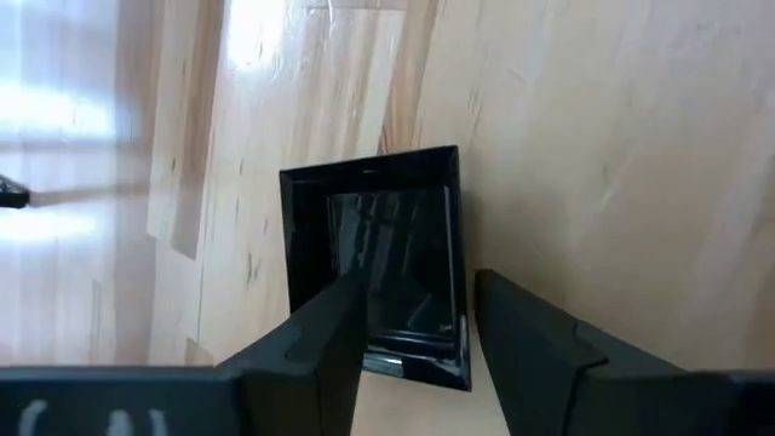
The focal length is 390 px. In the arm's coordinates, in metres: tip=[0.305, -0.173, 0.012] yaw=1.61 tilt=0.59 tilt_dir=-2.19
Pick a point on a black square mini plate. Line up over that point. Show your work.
Black square mini plate: at (362, 262)
Going straight down, the gripper lands at: (426, 289)
Gap right in the image: about -0.019 m
Gap up in the image: about 0.008 m
Image right, in the arm's axes = (cos(yaw), sin(yaw)) = (cos(1.61), sin(1.61)) = (-0.039, 0.999)
Image up, in the arm's axes = (-sin(yaw), cos(yaw)) = (-0.999, -0.039)
Move = gap right * image right + gap up * image up = -0.019 * (-0.039, 0.999) + 0.008 * (-0.999, -0.039) = (-0.007, -0.019) m
Goal = tip + move = (0.305, -0.173) + (-0.007, -0.019) = (0.298, -0.192) m
Distance to move = sqrt((-0.007)^2 + (-0.019)^2) = 0.02025 m
Lined up before the move (within 0.02 m)? 0.02025 >= 0.02, so no
